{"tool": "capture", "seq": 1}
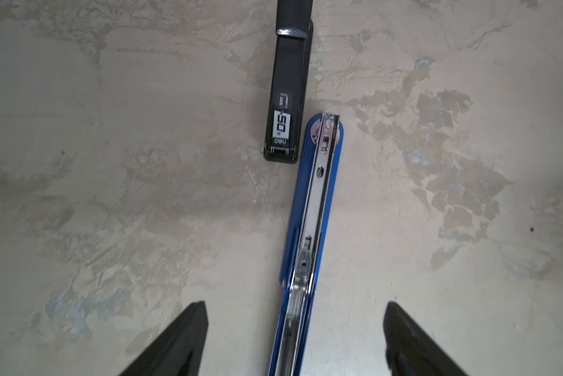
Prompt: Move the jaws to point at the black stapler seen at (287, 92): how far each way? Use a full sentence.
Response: Lining up the fingers on the black stapler seen at (287, 92) means moving them 0.1 cm left and 6.6 cm up.

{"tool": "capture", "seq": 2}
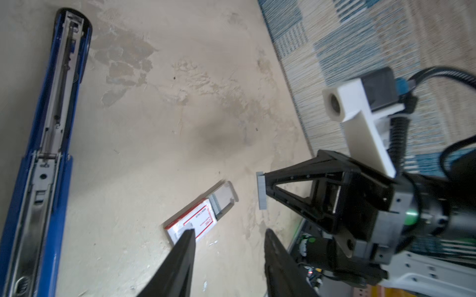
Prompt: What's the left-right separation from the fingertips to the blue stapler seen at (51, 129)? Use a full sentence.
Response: The lateral shift required before the jaws line up with the blue stapler seen at (51, 129) is 15.0 cm left.

